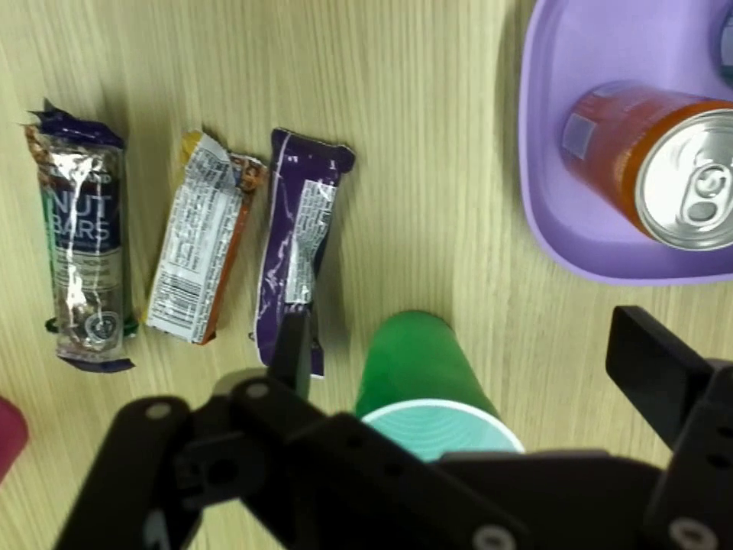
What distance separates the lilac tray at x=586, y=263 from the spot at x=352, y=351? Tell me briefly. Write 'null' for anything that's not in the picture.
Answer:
They're about 15.2 cm apart.
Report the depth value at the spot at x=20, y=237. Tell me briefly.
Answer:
About 34.1 cm from the camera.
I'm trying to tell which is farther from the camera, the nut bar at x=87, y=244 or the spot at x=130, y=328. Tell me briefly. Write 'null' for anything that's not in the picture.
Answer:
The spot at x=130, y=328 lies farther out.
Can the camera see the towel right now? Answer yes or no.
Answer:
No.
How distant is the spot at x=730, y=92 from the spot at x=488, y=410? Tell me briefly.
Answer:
Somewhere around 21.8 cm.
